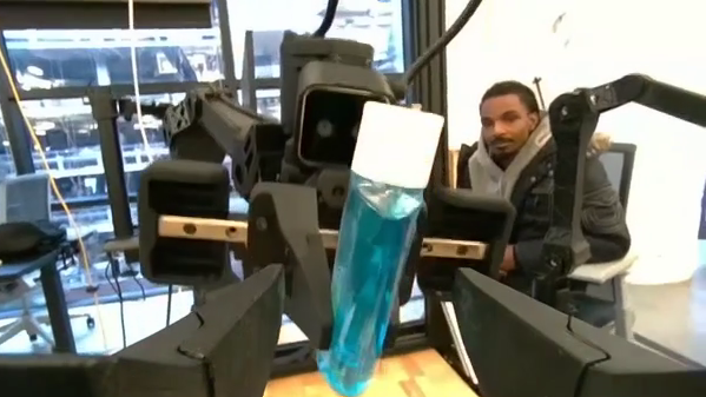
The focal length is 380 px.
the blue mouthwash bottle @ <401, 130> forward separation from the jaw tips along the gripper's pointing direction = 0.005 metres
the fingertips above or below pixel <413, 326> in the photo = above
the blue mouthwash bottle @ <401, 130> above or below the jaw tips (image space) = above
